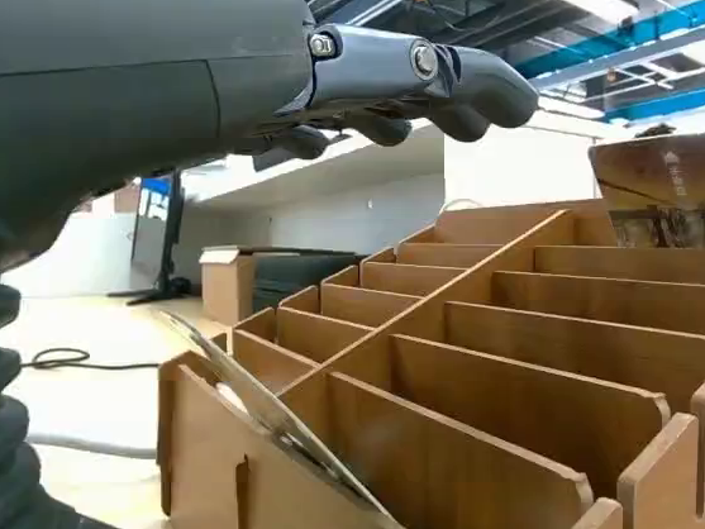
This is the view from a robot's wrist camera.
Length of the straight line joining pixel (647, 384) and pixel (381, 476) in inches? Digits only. 2.7
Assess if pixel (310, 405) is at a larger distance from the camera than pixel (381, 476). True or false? True.
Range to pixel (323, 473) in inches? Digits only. 4.9
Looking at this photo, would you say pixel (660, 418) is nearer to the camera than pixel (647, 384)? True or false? True.
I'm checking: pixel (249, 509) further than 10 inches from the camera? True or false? False.
